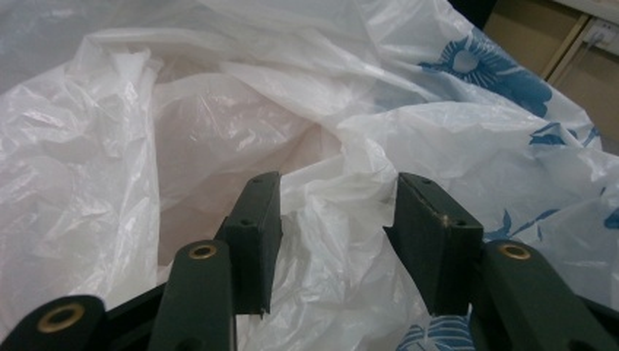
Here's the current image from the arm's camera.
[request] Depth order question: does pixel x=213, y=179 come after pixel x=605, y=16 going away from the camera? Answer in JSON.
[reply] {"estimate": false}
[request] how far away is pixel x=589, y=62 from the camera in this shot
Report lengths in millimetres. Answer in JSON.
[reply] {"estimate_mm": 1263}
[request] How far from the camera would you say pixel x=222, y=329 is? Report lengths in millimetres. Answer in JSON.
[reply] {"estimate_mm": 50}
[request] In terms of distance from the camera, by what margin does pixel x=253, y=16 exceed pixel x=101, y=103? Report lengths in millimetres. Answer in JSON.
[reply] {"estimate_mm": 22}
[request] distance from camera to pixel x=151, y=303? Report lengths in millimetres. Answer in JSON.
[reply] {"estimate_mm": 63}
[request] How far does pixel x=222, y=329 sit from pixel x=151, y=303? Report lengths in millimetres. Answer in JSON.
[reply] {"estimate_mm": 23}
